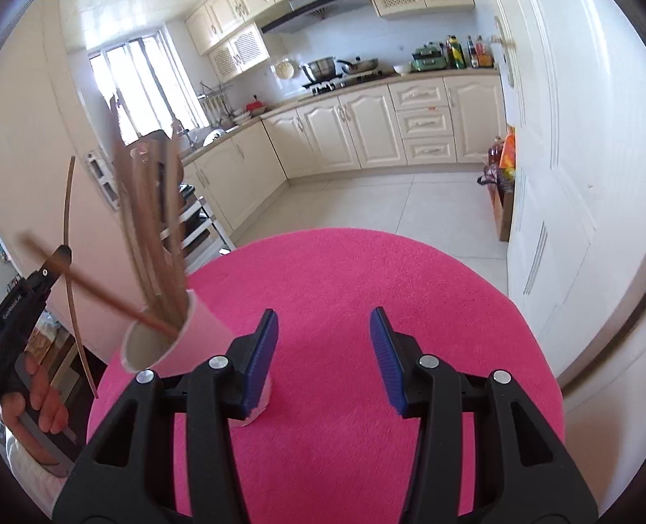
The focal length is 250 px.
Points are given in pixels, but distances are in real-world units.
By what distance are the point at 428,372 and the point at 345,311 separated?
0.17 metres

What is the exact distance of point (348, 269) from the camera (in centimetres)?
27.9

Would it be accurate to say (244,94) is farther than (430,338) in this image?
Yes

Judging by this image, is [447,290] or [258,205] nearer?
[447,290]

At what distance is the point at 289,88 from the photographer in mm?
2154

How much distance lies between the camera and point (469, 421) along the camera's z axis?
4.90 inches

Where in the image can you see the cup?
[174,342]

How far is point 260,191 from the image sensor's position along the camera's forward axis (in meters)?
2.14

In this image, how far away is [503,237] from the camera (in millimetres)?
1029

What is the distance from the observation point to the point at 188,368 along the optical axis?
12.8 cm

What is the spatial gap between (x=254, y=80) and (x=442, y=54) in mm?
1956

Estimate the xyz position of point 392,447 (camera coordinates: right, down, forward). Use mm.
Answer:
(46, 126, 134)

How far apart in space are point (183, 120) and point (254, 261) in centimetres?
251.6

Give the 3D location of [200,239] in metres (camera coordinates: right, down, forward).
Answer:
(-0.502, -0.088, 0.956)

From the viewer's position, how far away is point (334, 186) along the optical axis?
6.950 ft

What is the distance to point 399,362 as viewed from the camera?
0.08 meters

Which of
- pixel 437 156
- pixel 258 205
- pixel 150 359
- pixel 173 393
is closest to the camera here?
pixel 173 393

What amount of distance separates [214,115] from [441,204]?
233.2cm
